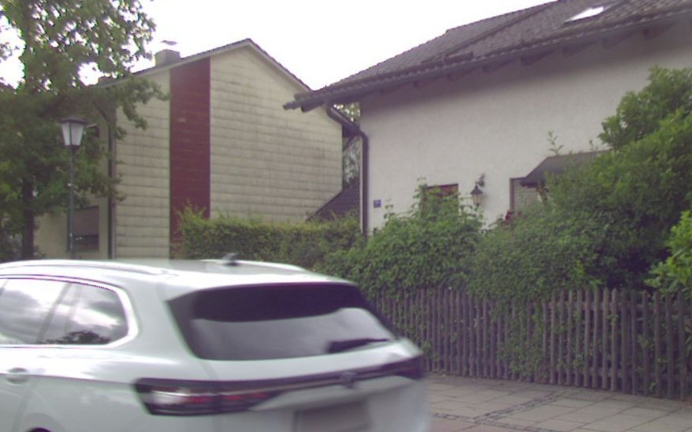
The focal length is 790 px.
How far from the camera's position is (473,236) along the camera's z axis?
9455 mm

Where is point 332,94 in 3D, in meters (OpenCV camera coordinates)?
(-0.25, -2.36, 15.95)

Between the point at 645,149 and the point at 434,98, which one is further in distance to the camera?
the point at 434,98

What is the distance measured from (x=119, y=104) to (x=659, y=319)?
660 inches

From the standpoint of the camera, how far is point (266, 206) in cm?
2783

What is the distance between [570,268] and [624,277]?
0.69 metres

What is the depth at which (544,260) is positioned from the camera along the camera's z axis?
27.4 feet

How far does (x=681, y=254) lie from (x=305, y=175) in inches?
879

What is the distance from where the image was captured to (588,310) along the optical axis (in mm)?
7992

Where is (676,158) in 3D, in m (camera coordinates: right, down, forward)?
(3.51, -0.60, 8.25)

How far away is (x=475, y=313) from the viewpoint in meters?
3.27

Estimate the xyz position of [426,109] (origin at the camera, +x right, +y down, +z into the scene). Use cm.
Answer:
(158, -200, 1544)

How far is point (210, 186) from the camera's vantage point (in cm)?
2627

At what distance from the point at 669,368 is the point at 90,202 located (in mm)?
20912

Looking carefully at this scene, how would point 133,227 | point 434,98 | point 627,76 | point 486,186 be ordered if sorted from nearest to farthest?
1. point 627,76
2. point 486,186
3. point 434,98
4. point 133,227

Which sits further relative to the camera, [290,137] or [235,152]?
[290,137]

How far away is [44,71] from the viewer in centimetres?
2322

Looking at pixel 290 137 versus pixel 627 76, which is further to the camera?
pixel 290 137

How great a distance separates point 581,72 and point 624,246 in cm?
545

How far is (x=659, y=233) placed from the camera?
8.68m

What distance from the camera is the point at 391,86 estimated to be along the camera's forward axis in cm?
1475

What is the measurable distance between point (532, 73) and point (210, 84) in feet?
49.1

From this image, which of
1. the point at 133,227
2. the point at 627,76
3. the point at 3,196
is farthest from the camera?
the point at 133,227
